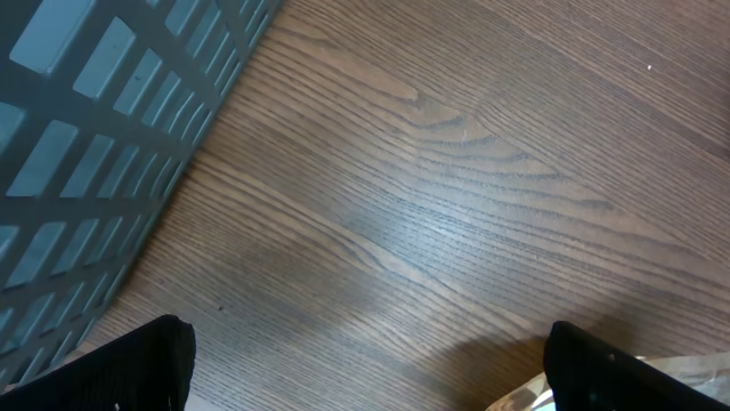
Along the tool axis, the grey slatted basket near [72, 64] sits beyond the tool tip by 46 millimeters.
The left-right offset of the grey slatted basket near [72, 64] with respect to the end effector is 87 millimeters to the left.
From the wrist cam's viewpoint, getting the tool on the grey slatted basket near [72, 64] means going up.
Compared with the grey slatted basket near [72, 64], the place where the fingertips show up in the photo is lower.
